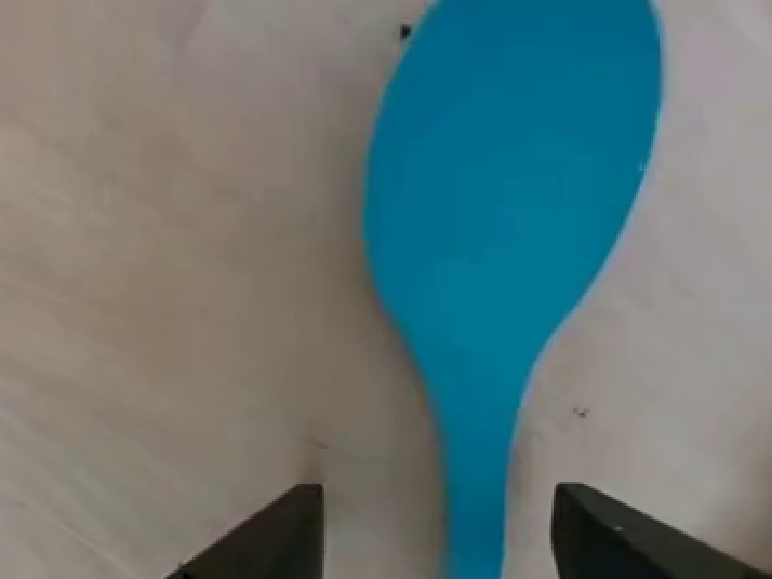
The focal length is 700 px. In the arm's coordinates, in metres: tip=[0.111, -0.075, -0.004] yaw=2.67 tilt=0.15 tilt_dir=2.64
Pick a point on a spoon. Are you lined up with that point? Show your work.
Spoon: at (511, 145)
Going straight down, the gripper lands at: (426, 488)
Error right in the image ≈ 0.010 m
Error up in the image ≈ 0.053 m
Image right, in the arm's axes = (cos(yaw), sin(yaw)) = (cos(2.67), sin(2.67)) = (-0.891, 0.454)
Image up, in the arm's axes = (-sin(yaw), cos(yaw)) = (-0.454, -0.891)
Move = error right × image right + error up × image up = 0.010 × (-0.891, 0.454) + 0.053 × (-0.454, -0.891) = (-0.033, -0.043) m
New position = tip + move = (0.111, -0.075) + (-0.033, -0.043) = (0.078, -0.118) m
Distance to move = √((-0.033)² + (-0.043)²) = 0.054 m
Lined up (within 0.02 m)? 0.054 ≥ 0.02, so no
